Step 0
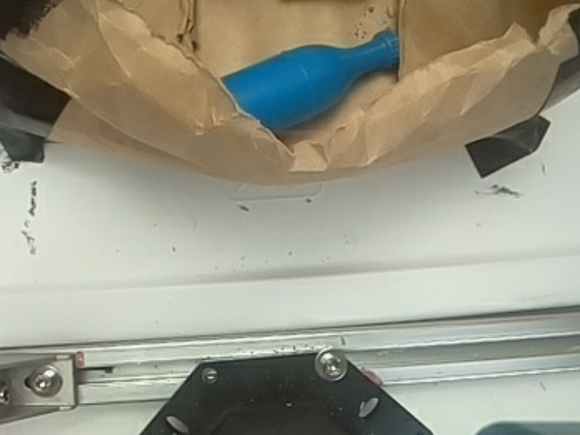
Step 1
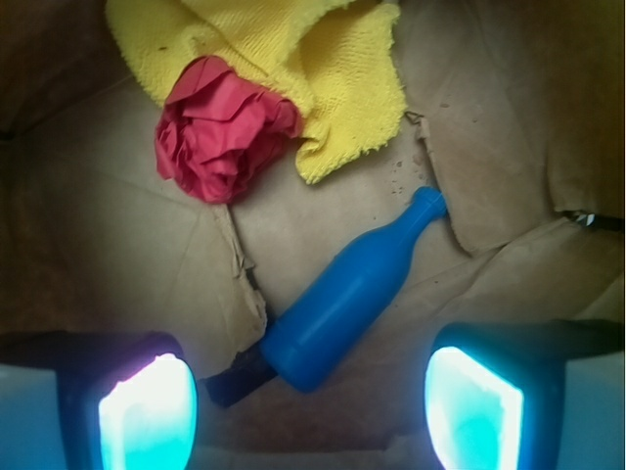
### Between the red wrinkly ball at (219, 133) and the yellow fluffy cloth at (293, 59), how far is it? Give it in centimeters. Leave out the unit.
5.7

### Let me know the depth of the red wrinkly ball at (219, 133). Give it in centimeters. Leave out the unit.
11.4

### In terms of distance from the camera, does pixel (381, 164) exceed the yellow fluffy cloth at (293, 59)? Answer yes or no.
Yes

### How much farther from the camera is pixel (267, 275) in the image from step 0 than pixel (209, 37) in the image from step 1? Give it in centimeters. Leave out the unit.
14.0

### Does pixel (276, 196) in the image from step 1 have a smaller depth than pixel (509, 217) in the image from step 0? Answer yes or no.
Yes

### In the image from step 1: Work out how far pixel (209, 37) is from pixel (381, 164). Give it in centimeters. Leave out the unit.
10.1

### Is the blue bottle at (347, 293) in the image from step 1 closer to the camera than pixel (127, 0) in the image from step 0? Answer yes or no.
Yes

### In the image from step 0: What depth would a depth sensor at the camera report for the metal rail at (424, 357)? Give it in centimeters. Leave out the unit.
28.2

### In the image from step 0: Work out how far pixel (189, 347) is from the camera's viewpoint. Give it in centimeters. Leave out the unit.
27.1

